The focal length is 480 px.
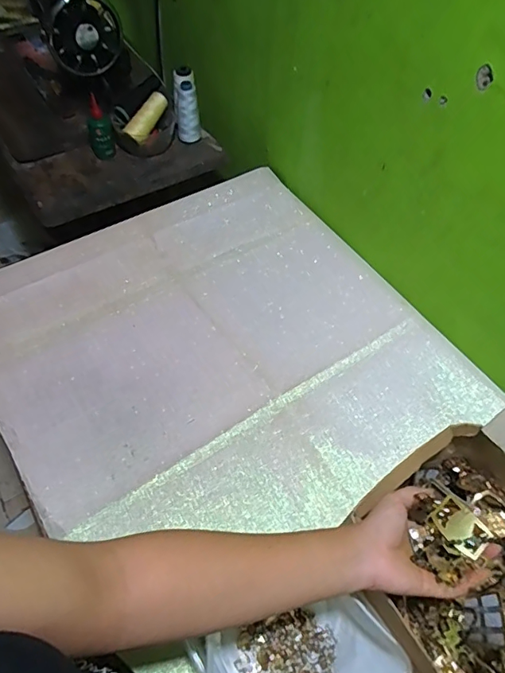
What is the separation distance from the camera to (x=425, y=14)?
1.804ft

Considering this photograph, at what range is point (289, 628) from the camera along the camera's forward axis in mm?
497

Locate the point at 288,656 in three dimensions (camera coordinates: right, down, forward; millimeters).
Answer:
(36, 323, 482)

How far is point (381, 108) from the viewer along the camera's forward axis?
2.175 feet

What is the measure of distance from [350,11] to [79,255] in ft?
1.755

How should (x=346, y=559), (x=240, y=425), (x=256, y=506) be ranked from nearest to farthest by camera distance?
(x=346, y=559)
(x=256, y=506)
(x=240, y=425)

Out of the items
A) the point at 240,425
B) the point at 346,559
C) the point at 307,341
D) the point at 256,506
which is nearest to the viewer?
the point at 346,559

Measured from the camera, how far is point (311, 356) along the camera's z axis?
27.62 inches

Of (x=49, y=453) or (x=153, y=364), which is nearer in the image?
(x=49, y=453)

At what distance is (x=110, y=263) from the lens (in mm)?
777

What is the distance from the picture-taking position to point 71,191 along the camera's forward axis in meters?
0.896

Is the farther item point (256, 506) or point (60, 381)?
point (60, 381)

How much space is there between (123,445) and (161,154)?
2.072 feet

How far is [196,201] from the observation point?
0.876 m

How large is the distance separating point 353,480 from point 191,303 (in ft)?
1.162

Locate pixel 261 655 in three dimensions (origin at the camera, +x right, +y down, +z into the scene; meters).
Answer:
(0.009, 0.323, 0.483)

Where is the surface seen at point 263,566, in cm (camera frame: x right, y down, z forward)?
(0.9, 17.8, 36.8)

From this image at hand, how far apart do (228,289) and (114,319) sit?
7.20 inches

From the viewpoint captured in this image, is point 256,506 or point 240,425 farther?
point 240,425

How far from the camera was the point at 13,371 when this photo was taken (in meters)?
0.667

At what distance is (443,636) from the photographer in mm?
466

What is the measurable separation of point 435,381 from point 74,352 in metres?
0.522

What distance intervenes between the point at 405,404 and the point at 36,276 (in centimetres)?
59.2
